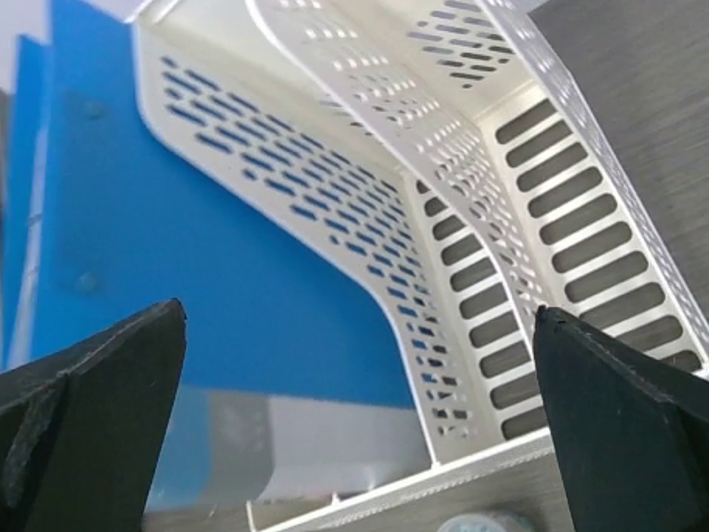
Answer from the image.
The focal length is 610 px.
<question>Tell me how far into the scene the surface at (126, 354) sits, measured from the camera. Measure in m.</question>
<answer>Around 0.116 metres</answer>
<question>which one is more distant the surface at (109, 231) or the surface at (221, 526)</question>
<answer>The surface at (221, 526)</answer>
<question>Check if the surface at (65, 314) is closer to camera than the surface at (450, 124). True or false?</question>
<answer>True</answer>
